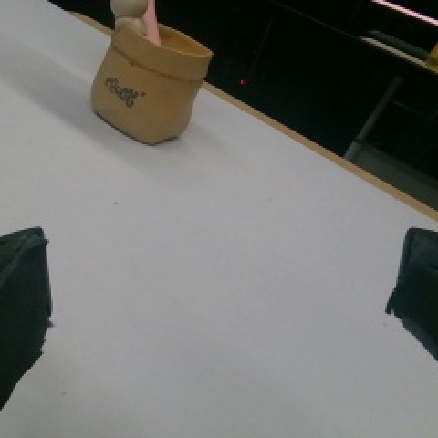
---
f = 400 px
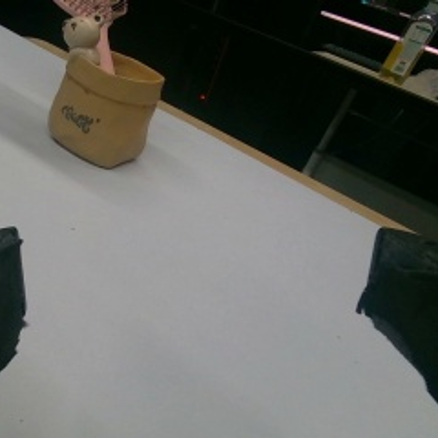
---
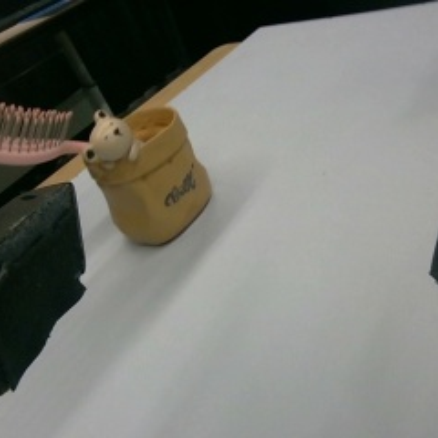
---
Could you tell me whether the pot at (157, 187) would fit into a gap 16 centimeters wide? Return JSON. {"value": true}
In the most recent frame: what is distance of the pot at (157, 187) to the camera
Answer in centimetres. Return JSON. {"value_cm": 28}
